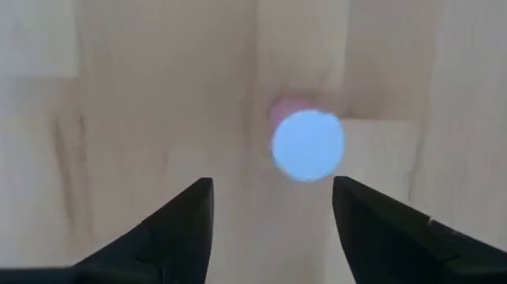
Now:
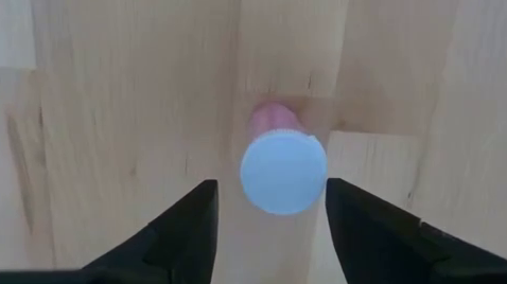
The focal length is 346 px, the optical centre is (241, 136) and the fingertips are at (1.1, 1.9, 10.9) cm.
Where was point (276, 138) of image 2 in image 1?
[302, 116]
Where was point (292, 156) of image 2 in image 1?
[316, 130]
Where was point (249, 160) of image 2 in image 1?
[280, 138]
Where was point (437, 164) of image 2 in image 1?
[434, 146]
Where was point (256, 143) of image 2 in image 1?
[283, 124]
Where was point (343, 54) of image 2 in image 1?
[347, 49]
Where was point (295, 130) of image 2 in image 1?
[318, 108]
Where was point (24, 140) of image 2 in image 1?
[67, 143]
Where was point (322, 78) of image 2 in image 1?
[331, 71]
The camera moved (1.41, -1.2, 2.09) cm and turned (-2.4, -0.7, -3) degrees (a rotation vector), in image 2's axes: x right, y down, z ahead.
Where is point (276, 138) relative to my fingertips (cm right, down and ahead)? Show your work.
Match in image 1: (302, 116)
Lens distortion: small
Without the rotation = (302, 116) rotated by (2.4, 0.7, 3) degrees = (308, 105)
Disparity in y = 105 - 138 = -33 px
Pixels from centre = 105 - 136 = -31 px
Depth = (focal length * move down - pixels from centre * move ahead) / disparity = (346 * (-1.2) - (-31) * 2.09) / (-33) = (-415.2 - (-64.79)) / (-33) = -350.41 / (-33) = 10.6 cm
Right of the camera = (x - centre x) * depth / focal length = (276 - 241) * 10.6 / 346 = 1.1 cm
Down from the camera = (y - centre y) * depth / focal length = (138 - 136) * 10.6 / 346 = 0.1 cm
Offset = (right, down, depth) - fingertips = (1.1, 0.1, 10.6) - (1.1, 1.9, 10.9) = (0.0, -1.8, -0.3) cm
Between the fingers? maybe
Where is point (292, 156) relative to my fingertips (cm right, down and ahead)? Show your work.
Match in image 1: (316, 130)
Lens distortion: small
Without the rotation = (316, 130) rotated by (2.4, 0.7, 3) degrees = (321, 120)
Disparity in y = 120 - 156 = -36 px
Pixels from centre = 120 - 136 = -16 px
Depth = (focal length * move down - pixels from centre * move ahead) / disparity = (346 * (-1.2) - (-16) * 2.09) / (-36) = (-415.2 - (-33.44)) / (-36) = -381.76 / (-36) = 10.6 cm
Right of the camera = (x - centre x) * depth / focal length = (292 - 241) * 10.6 / 346 = 1.6 cm
Down from the camera = (y - centre y) * depth / focal length = (156 - 136) * 10.6 / 346 = 0.6 cm
Offset = (right, down, depth) - fingertips = (1.6, 0.6, 10.6) - (1.1, 1.9, 10.9) = (0.5, -1.3, -0.3) cm
Between the fingers? maybe
